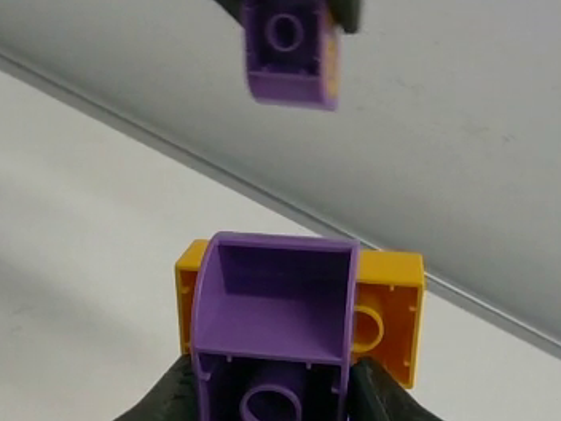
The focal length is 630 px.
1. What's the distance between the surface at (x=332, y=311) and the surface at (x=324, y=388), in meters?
Approximately 0.018 meters.
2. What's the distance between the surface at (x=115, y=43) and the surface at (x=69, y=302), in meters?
Approximately 0.299 meters.
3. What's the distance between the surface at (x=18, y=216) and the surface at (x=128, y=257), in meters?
Approximately 0.084 meters.
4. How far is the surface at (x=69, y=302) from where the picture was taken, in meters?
Approximately 0.415 meters.
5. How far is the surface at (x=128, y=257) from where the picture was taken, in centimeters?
Approximately 46.4 centimeters.
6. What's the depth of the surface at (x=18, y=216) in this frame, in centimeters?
Approximately 45.7 centimeters.
